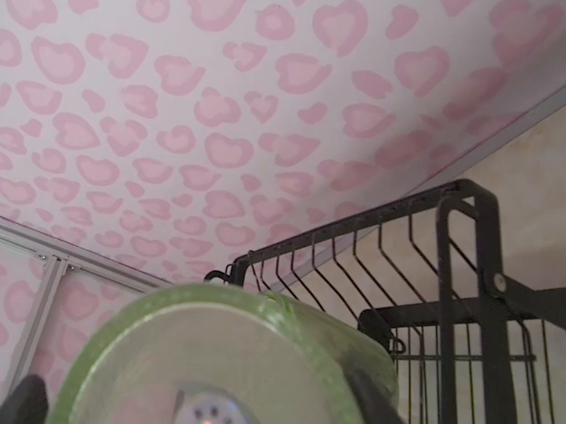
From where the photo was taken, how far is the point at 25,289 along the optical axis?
0.745 metres

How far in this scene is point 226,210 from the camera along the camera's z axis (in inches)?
28.66

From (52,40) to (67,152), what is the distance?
19.4 centimetres

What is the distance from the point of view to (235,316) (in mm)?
90

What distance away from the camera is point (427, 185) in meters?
0.665

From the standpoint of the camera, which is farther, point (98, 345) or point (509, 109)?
point (509, 109)

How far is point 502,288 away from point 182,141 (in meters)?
0.463

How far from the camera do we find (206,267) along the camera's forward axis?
2.840ft

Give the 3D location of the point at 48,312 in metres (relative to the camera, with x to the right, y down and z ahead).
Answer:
(-0.428, 0.174, 0.738)

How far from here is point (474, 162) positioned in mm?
606

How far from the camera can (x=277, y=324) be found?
0.294 ft

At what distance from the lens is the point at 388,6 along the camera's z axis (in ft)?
1.539

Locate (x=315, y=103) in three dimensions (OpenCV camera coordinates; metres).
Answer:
(0.038, -0.132, 0.562)

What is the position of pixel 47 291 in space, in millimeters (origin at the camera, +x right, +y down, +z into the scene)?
(-438, 141, 747)

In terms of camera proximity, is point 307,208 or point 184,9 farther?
point 307,208

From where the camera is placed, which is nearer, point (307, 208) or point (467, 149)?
point (467, 149)

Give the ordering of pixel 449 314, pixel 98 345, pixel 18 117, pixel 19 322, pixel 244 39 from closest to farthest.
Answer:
pixel 98 345 < pixel 449 314 < pixel 244 39 < pixel 18 117 < pixel 19 322

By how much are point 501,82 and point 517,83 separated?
1.7 cm

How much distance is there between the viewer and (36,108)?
0.558 meters

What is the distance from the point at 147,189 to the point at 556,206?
0.526 meters

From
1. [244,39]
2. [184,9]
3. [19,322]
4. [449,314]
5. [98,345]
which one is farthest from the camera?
[19,322]

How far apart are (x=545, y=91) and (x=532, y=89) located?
0.014 m

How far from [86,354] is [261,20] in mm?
455
